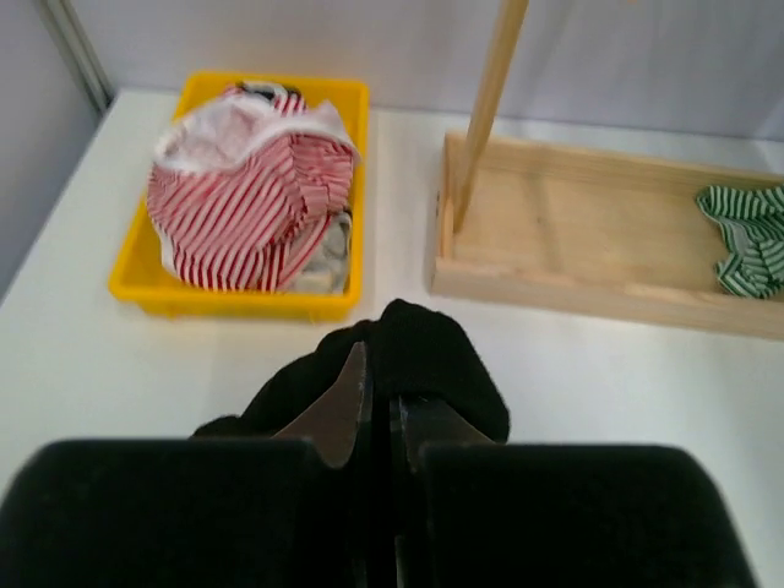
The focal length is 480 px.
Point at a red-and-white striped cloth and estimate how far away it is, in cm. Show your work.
Location: (251, 174)
Endpoints: (152, 170), (342, 209)
Apparent size = √((342 − 152)² + (209 − 170)²) = 194 px
Physical size ≈ 18.8 cm
Distance = focal length × physical size ÷ apparent size = 480 × 18.8 ÷ 194 = 46.5 cm
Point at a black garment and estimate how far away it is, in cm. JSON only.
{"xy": [420, 352], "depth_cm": 12.3}
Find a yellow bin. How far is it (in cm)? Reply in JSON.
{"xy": [140, 281], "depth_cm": 48.9}
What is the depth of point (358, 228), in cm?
52.9
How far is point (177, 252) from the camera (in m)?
0.460
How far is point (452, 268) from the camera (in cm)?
51.6
